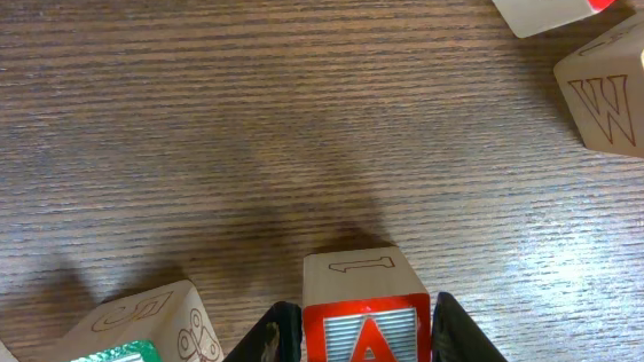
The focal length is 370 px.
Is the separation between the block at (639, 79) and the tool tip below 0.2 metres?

Yes

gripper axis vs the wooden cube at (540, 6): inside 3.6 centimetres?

No

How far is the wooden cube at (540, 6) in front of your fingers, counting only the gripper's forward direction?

Roughly 3.3 centimetres ahead of the tips.

